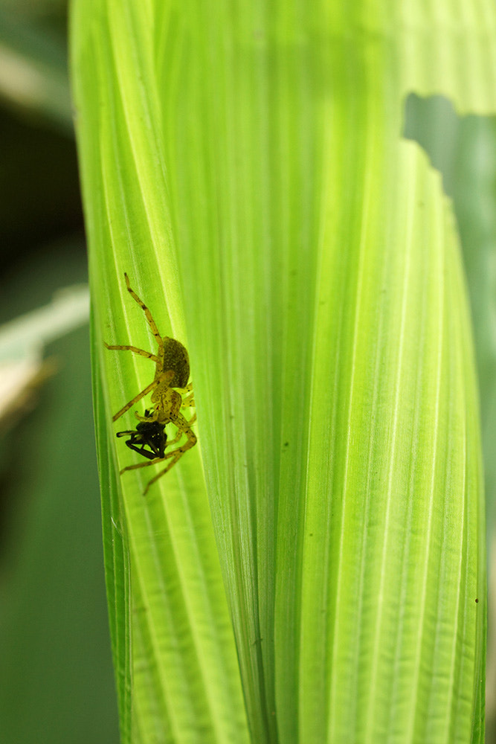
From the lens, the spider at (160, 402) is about 4.5 in away.
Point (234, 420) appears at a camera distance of 3.8 in.
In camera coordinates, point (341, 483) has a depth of 3.8 in.
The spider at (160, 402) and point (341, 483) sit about 1.3 in from each other.
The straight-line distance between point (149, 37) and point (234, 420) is 1.9 in.
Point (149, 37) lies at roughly 3.7 in from the camera.
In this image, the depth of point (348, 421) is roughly 3.9 in.
